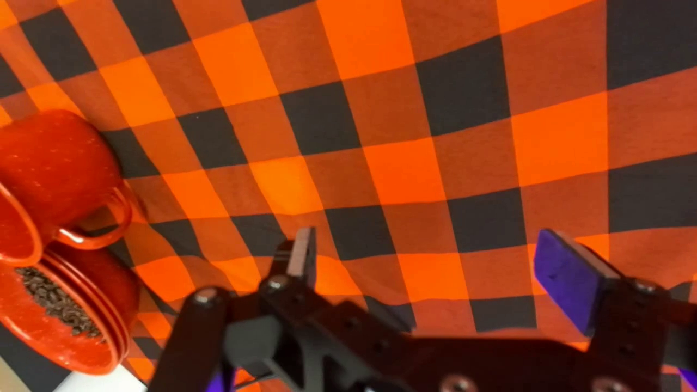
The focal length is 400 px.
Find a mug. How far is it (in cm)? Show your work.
Pixel: (61, 181)
Edges: (66, 111), (66, 244)
Size in the image = 244 - 111 = 133 px
Real size ≈ 9.7 cm
Depth = focal length * real size / size in the image = 400 * 9.7 / 133 = 29.2 cm
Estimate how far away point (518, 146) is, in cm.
20.6
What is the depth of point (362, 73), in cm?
21.1
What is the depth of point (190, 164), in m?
0.286
